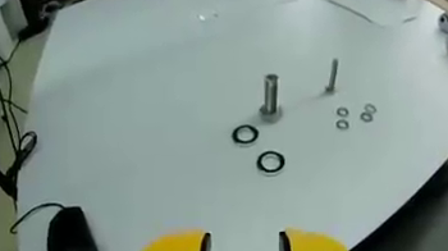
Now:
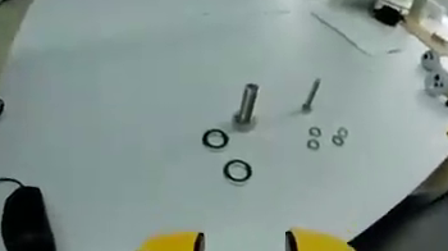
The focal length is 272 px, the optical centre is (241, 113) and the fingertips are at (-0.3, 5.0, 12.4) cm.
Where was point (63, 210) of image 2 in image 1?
[104, 223]
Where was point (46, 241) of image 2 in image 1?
out of view
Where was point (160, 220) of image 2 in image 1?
[199, 221]
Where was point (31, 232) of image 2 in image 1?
[76, 249]
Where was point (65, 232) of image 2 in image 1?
[109, 244]
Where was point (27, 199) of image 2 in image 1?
[70, 219]
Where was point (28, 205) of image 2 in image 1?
[71, 225]
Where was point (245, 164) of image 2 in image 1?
[277, 154]
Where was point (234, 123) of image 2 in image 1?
[261, 116]
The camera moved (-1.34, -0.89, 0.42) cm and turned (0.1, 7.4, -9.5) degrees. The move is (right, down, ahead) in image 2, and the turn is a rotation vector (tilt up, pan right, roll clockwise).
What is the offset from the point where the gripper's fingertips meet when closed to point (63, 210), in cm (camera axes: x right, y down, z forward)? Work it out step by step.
Match in image 1: (104, 223)
Lens distortion: too large to triangulate
Depth by eye ~ 24.7 cm
Right of the camera ~ -20.3 cm
Down from the camera ~ 11.1 cm
Offset = (right, down, depth) - fingertips = (-20.3, 11.1, 24.7) - (-0.3, 5.0, 12.4) = (-20.0, 6.1, 12.3) cm
Would the fingertips close on that exact spot? no
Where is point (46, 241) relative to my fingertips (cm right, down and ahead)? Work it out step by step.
Match in image 1: out of view, so can't triangulate
Depth by eye ~ 20.7 cm
Right of the camera ~ -20.4 cm
Down from the camera ~ 13.4 cm
Offset = (right, down, depth) - fingertips = (-20.4, 13.4, 20.7) - (-0.3, 5.0, 12.4) = (-20.1, 8.4, 8.3) cm
Would the fingertips close on that exact spot? no
